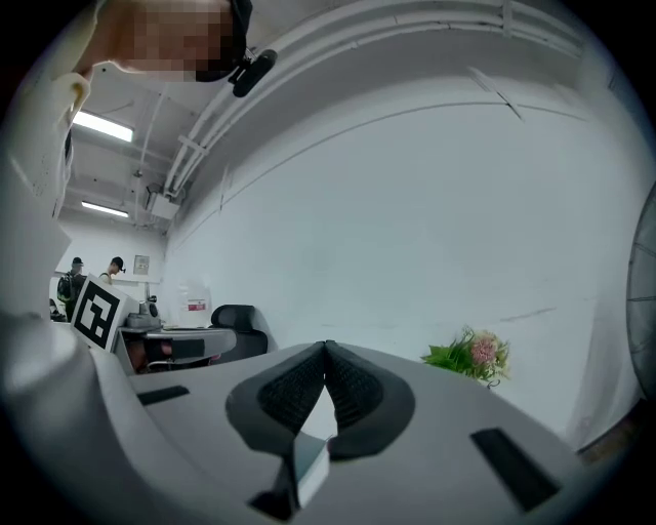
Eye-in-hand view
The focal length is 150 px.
As far as I can tell, the surface at (313, 251) is 0.743 meters from the camera.
As the crow flies, the surface at (250, 260) to the surface at (313, 251) is 0.500 meters.
The distance separating the surface at (380, 202) and the surface at (421, 260) is roughly 0.294 meters.
Measured from the camera, the farther of the surface at (331, 290) and the surface at (188, 221) is the surface at (188, 221).
The range from the camera to the surface at (259, 187) is 1.057 meters.
Of the surface at (421, 260) and the surface at (250, 260), the lower depth value goes to the surface at (421, 260).
Seen from the camera, the surface at (380, 202) lies at a depth of 0.612 meters.
